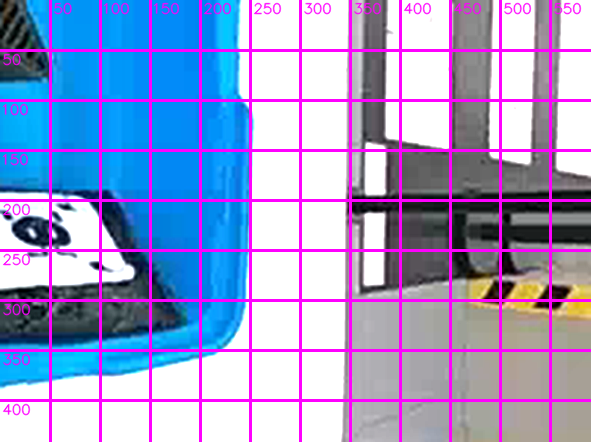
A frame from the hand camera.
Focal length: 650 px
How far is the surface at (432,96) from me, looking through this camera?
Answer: 2.13 metres.
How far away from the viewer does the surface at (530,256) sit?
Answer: 2.77 metres.
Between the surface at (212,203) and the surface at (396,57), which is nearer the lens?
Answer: The surface at (212,203).
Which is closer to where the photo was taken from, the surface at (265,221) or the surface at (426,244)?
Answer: The surface at (265,221).
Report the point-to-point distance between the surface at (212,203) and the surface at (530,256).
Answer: 2.68 metres.
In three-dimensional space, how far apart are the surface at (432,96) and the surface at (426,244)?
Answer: 0.48 metres.
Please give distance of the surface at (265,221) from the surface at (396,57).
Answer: 1.64 metres.
